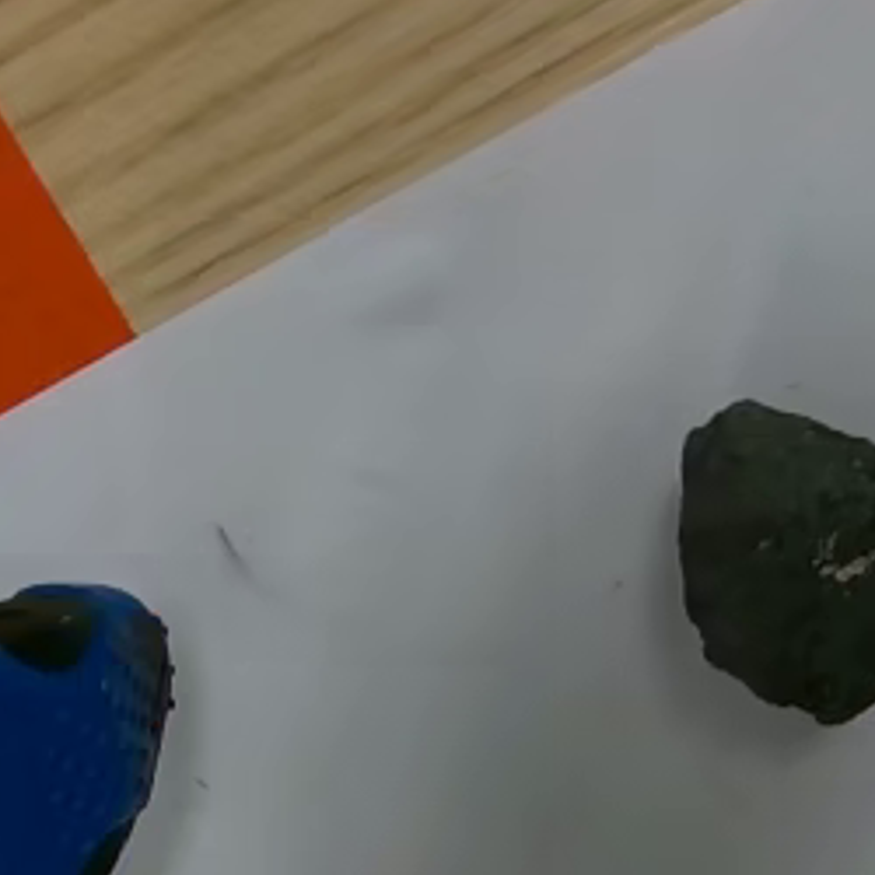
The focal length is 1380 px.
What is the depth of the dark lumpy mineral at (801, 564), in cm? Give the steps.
Actual size ≈ 2.2 cm
Endpoints: (759, 694), (845, 435)
Size in the image = √((845 - 759)² + (694 - 435)²) = 273 px
Depth = focal length · actual size / size in the image = 1380 · 2.2 / 273 = 11.1 cm
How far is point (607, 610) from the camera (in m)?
0.125
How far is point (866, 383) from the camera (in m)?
0.118
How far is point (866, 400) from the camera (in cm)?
11.9
